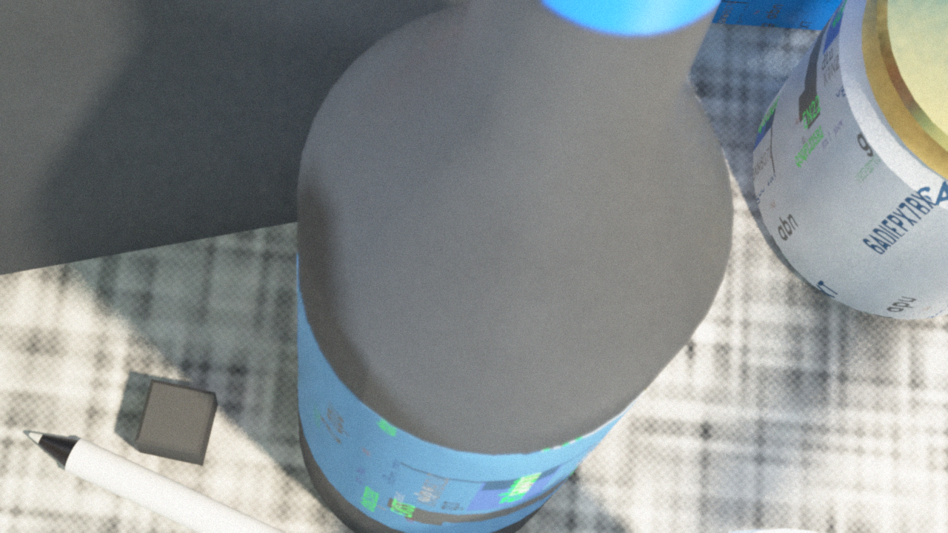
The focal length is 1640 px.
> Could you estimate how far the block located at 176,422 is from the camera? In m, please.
About 0.435m from the camera.
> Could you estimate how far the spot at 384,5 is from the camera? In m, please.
About 0.351m from the camera.
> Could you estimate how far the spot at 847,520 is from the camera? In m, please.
About 0.464m from the camera.
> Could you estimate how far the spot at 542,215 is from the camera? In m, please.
About 0.235m from the camera.
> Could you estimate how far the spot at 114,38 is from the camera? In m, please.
About 0.337m from the camera.
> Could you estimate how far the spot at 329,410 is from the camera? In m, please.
About 0.341m from the camera.
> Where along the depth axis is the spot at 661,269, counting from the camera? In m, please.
Around 0.257m.
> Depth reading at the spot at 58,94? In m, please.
Around 0.356m.
